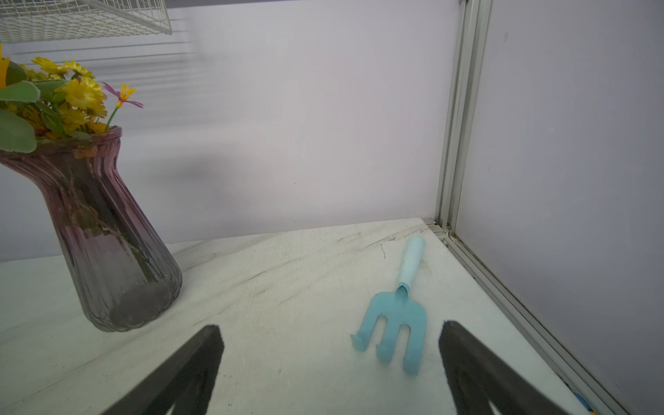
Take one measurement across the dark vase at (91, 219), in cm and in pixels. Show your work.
Actual size ≈ 21.9 cm
Edge pixels: (58, 140), (136, 327)
Size in pixels = √((136 − 58)² + (327 − 140)²) = 203 px
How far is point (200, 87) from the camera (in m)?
0.395
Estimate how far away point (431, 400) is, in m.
0.207
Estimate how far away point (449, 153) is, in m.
0.454
